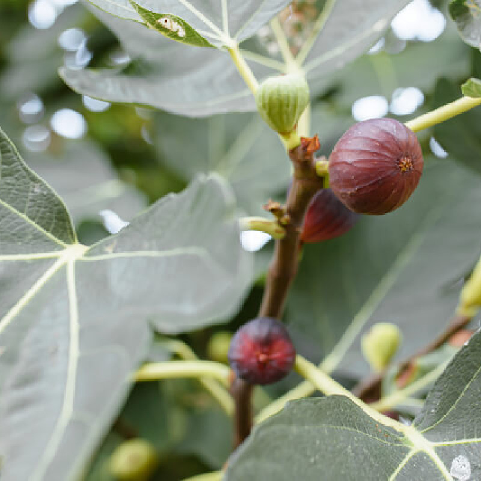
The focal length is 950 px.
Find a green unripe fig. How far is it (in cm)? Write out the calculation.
Pixel: (282, 101)
Endpoints: (274, 129), (291, 73)
Size in the image = √((291 − 274)² + (129 − 73)²) = 59 px
True size ≈ 2.7 cm
Depth = focal length × true size ÷ size in the image = 950 × 2.7 ÷ 59 = 43.5 cm
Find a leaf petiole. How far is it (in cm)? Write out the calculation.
Pixel: (183, 370)
Endpoints: (135, 373), (230, 370)
Size in the image = √((230 − 135)² + (373 − 370)²) = 95 px
True size ≈ 5.7 cm
Depth = focal length × true size ÷ size in the image = 950 × 5.7 ÷ 95 = 57.0 cm
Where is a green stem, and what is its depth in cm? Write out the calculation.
Pixel: (338, 389)
Endpoints: (295, 362), (402, 430)
Size in the image = √((402 − 295)² + (430 − 362)²) = 127 px
True size ≈ 6.2 cm
Depth = focal length × true size ÷ size in the image = 950 × 6.2 ÷ 127 = 46.4 cm
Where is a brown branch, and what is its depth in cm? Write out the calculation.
Pixel: (281, 263)
Endpoints: (235, 445), (315, 137)
Size in the image = √((315 − 235)² + (445 − 137)²) = 318 px
True size ≈ 15.9 cm
Depth = focal length × true size ÷ size in the image = 950 × 15.9 ÷ 318 = 47.5 cm
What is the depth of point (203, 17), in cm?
47.1
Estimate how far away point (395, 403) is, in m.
0.585
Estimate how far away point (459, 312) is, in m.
0.611
